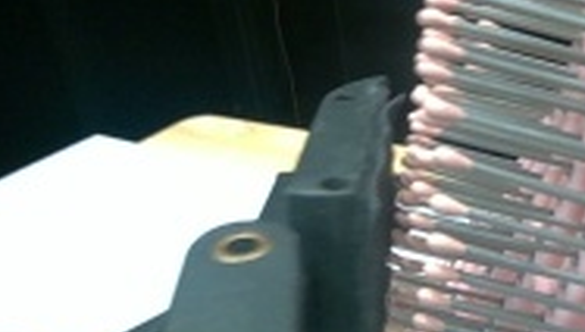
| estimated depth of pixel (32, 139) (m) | 1.31 |
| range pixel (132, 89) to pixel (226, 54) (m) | 0.20 |
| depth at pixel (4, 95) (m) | 1.25 |
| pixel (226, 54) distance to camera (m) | 1.47 |
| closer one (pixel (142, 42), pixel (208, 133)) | pixel (208, 133) |
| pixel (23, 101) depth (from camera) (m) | 1.28 |
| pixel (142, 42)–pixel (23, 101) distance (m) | 0.24 |
